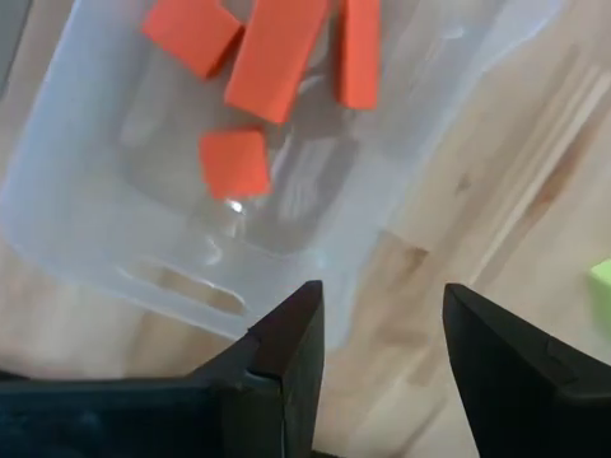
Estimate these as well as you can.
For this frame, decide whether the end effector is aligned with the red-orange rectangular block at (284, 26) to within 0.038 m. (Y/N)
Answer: N
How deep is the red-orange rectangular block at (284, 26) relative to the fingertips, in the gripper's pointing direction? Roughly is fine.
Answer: 0.10 m along the approach axis.
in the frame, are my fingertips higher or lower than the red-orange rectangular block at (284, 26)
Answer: In the frame, the fingertips appear lower than the red-orange rectangular block at (284, 26).
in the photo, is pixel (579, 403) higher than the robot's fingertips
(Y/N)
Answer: N.
